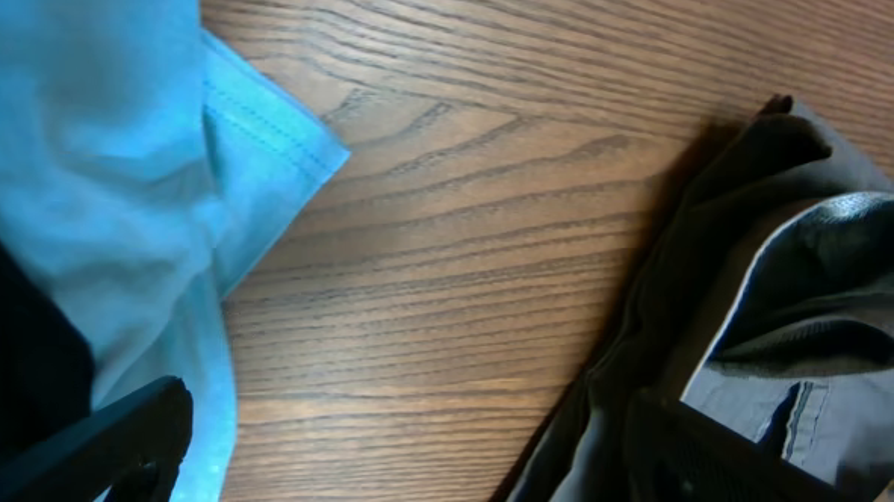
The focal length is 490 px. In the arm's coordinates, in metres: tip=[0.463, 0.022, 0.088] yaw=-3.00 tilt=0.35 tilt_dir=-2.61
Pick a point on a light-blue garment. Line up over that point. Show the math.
Light-blue garment: at (149, 161)
Going straight down, the gripper lands at: (326, 243)
Offset right in the image ~ -0.051 m
Offset up in the image ~ 0.037 m
Image right, in the arm's axes = (cos(yaw), sin(yaw)) = (cos(-3.00), sin(-3.00)) = (-0.990, -0.141)
Image up, in the arm's axes = (-sin(yaw), cos(yaw)) = (0.141, -0.990)
Move = offset right * image right + offset up * image up = -0.051 * (-0.990, -0.141) + 0.037 * (0.141, -0.990) = (0.056, -0.029) m
Goal = tip + move = (0.463, 0.022) + (0.056, -0.029) = (0.519, -0.007) m
Distance to move = sqrt(0.056**2 + (-0.029)**2) = 0.063 m
Lined up already (within 0.02 m)? 0.063 >= 0.02, so no
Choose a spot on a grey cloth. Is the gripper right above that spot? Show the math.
Grey cloth: at (754, 325)
Going straight down, the gripper lands at: (326, 243)
Offset right in the image ~ 0.199 m
Offset up in the image ~ -0.055 m
Image right, in the arm's axes = (cos(yaw), sin(yaw)) = (cos(-3.00), sin(-3.00)) = (-0.990, -0.141)
Image up, in the arm's axes = (-sin(yaw), cos(yaw)) = (0.141, -0.990)
Move = offset right * image right + offset up * image up = 0.199 * (-0.990, -0.141) + (-0.055) * (0.141, -0.990) = (-0.205, 0.026) m
Goal = tip + move = (0.463, 0.022) + (-0.205, 0.026) = (0.258, 0.048) m
Distance to move = sqrt((-0.205)**2 + 0.026**2) = 0.207 m
Lined up (within 0.02 m)? 0.207 >= 0.02, so no
